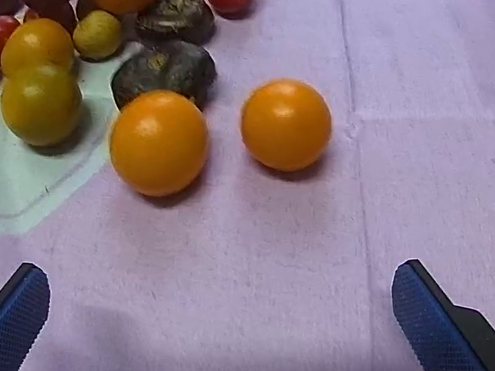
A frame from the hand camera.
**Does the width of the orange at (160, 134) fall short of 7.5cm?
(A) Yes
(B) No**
A

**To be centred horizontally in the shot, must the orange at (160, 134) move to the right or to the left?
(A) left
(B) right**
B

